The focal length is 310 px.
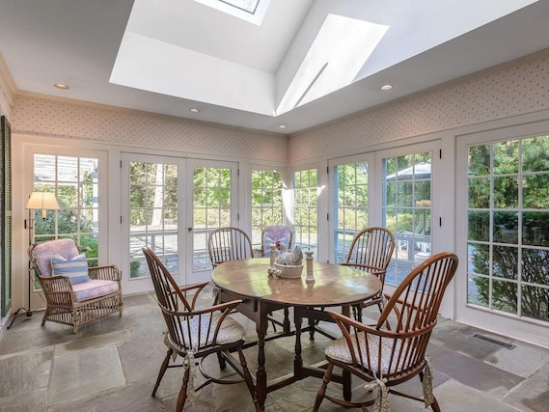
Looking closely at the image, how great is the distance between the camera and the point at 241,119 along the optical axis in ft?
14.9

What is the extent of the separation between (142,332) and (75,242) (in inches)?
63.8

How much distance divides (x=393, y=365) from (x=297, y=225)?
4.05 meters

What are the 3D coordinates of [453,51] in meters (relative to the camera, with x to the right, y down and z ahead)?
(1.53, -1.31, 2.59)

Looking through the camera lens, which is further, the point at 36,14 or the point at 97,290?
the point at 97,290

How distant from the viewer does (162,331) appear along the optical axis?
9.74 ft

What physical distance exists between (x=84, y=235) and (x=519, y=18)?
4.75m

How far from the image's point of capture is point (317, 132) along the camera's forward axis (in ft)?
16.4

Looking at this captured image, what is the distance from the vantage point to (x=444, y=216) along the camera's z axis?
10.9ft

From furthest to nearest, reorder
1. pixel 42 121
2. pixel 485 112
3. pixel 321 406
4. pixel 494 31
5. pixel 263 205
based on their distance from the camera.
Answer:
pixel 263 205 > pixel 42 121 > pixel 485 112 > pixel 494 31 > pixel 321 406

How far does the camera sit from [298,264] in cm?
221

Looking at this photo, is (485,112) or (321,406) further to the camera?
(485,112)

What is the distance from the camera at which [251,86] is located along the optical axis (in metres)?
4.14

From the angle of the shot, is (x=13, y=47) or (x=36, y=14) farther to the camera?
(x=13, y=47)

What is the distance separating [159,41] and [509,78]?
3.57m

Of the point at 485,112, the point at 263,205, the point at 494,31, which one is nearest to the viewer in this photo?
the point at 494,31

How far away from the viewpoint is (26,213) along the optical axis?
355cm

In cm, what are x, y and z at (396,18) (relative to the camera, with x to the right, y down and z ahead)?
(112, -173, 282)

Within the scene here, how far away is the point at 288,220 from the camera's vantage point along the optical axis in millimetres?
5629

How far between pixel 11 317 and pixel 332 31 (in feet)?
15.3

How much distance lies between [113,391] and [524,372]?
2902 mm

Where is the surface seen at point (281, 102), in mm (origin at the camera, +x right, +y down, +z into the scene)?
(96, -1421, 4226)

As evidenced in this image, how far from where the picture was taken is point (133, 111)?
4.17 meters
